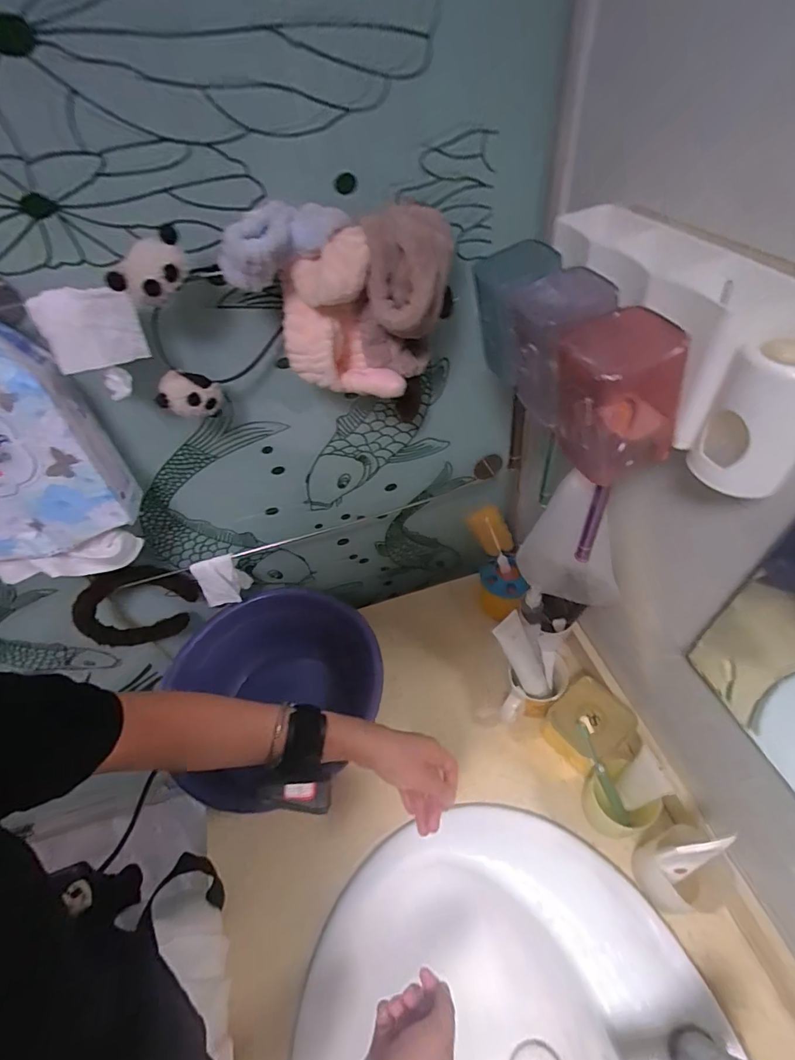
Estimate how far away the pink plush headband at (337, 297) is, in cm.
47.5
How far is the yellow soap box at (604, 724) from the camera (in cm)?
65.8
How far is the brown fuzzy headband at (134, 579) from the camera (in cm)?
74.5
